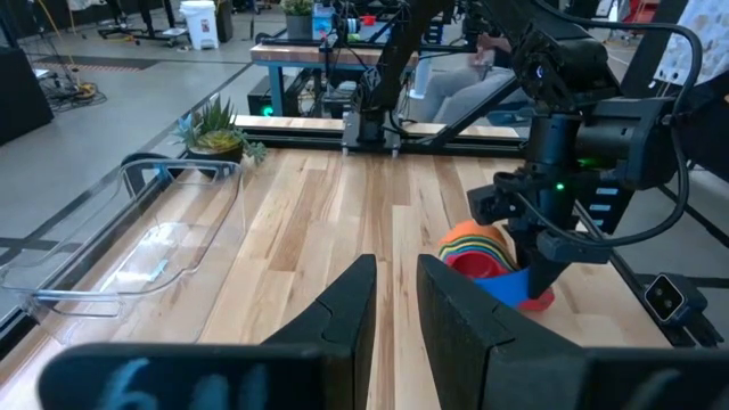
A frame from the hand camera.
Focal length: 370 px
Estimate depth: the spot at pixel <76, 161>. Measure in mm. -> 2685
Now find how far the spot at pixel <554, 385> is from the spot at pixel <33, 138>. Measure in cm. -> 407.6
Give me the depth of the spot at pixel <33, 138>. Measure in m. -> 2.992
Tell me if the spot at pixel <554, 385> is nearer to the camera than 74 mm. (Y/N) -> Y
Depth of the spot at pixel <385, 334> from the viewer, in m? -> 0.420
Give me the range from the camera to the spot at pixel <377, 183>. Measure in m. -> 0.703
